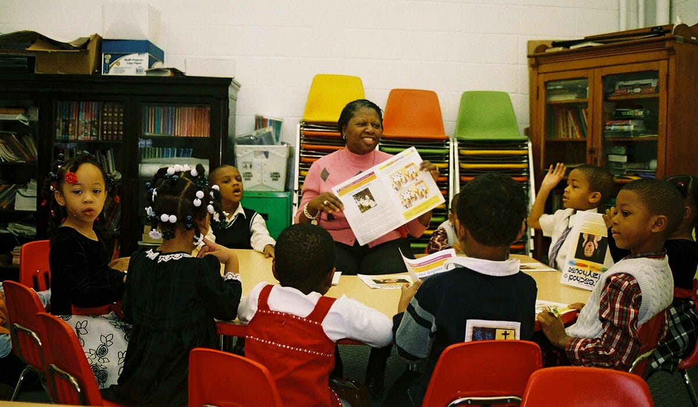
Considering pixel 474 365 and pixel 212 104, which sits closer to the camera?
pixel 474 365

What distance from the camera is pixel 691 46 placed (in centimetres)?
383

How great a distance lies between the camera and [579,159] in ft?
14.0

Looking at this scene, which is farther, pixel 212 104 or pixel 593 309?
pixel 212 104

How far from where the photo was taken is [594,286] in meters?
1.99

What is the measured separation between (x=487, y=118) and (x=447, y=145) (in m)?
0.46

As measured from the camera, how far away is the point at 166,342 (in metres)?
1.66

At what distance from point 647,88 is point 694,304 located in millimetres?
2336

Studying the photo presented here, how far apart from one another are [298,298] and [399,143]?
2773mm

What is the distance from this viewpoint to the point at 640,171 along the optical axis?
13.1ft

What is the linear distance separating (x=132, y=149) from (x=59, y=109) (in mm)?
627

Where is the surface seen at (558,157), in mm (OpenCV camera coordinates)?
(1551, -343, 4379)

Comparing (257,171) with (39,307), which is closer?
(39,307)

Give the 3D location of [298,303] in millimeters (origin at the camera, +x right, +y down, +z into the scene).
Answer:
(-132, 262, 1545)

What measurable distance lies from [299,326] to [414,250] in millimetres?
2770

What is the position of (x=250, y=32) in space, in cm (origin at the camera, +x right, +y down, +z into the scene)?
(-75, -131, 450)

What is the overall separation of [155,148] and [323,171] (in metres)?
1.77

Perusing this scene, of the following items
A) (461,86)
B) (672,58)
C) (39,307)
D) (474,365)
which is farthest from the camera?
(461,86)

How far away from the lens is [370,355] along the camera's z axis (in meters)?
2.50

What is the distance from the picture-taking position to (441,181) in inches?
166

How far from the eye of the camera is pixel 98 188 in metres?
2.17

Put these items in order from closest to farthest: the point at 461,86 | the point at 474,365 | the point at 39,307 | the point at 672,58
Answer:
the point at 474,365 → the point at 39,307 → the point at 672,58 → the point at 461,86

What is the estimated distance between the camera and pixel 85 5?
4500 mm
